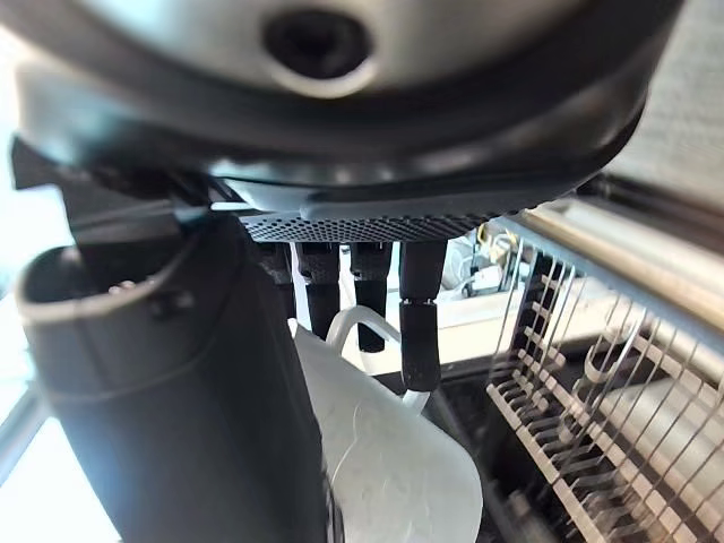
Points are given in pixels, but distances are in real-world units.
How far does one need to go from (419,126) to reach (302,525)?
0.07m

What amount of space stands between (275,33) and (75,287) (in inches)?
1.69

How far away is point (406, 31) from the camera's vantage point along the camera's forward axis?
1.54 inches

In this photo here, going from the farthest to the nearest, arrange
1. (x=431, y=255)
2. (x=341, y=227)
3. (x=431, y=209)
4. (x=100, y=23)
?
(x=431, y=255)
(x=341, y=227)
(x=431, y=209)
(x=100, y=23)

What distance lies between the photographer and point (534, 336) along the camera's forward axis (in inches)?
21.75

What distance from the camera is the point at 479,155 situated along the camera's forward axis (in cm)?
5.3

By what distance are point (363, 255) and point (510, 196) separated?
111 millimetres

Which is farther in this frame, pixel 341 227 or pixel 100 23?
pixel 341 227

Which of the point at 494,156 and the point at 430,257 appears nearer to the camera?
the point at 494,156

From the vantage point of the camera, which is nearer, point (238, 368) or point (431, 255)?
point (238, 368)

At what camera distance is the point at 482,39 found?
4.1 centimetres

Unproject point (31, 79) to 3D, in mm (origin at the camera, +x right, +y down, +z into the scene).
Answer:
(-39, -24, 39)

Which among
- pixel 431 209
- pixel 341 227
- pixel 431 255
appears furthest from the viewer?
pixel 431 255

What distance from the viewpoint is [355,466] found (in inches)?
3.79

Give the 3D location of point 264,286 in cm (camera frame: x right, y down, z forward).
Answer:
(-1.7, 0.1, 6.0)

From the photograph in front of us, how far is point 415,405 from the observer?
150 mm

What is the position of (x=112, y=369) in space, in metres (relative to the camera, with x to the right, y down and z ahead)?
(-0.032, 0.011, 0.044)

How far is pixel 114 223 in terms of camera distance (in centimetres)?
4.6

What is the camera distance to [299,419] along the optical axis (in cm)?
6.6

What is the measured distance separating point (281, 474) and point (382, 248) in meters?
0.12

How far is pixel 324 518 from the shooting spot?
0.242 ft

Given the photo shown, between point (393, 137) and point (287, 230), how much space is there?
45 mm
